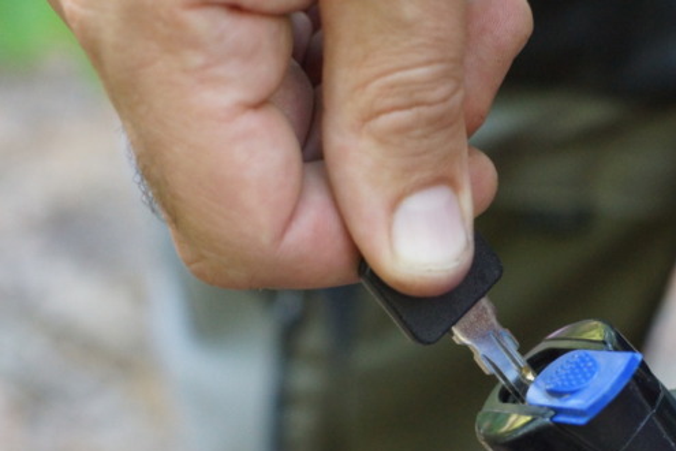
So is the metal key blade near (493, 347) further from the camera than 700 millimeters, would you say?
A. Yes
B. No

B

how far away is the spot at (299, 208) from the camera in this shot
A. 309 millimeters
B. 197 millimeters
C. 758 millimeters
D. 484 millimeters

A

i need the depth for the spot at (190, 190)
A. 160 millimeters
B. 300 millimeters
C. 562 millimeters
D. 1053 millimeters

B

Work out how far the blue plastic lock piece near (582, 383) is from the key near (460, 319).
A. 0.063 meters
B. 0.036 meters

B

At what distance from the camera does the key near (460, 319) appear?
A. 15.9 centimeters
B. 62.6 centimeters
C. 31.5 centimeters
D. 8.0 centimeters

C

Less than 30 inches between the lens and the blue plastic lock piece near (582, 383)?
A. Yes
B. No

A

